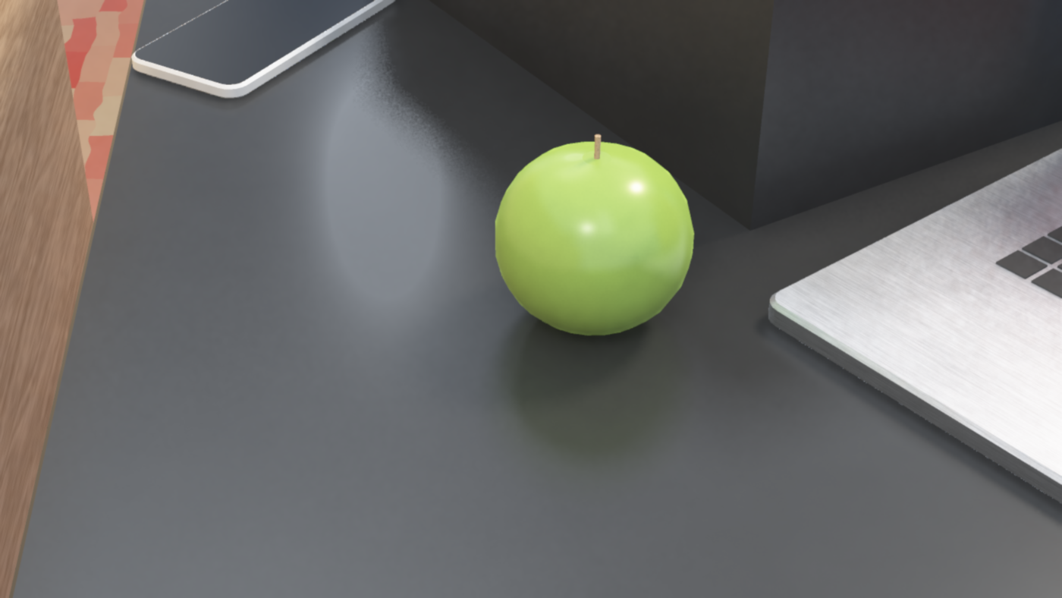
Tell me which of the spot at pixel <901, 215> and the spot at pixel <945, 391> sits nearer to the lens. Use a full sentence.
Between the spot at pixel <901, 215> and the spot at pixel <945, 391>, the one that comes first in depth is the spot at pixel <945, 391>.
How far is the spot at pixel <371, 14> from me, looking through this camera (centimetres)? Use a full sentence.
In this image, the depth of the spot at pixel <371, 14> is roughly 95.9 cm.
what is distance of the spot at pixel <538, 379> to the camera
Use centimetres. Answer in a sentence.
The camera's distance to the spot at pixel <538, 379> comes out to 67.4 cm.
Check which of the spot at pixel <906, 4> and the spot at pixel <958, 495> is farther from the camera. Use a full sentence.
Between the spot at pixel <906, 4> and the spot at pixel <958, 495>, the one lying at greater depth is the spot at pixel <906, 4>.
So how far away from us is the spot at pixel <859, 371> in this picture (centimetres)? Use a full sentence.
The range from the camera to the spot at pixel <859, 371> is 67.2 cm.
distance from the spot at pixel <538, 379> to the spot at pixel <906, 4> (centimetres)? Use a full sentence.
Going straight from the spot at pixel <538, 379> to the spot at pixel <906, 4> covers 25.2 cm.
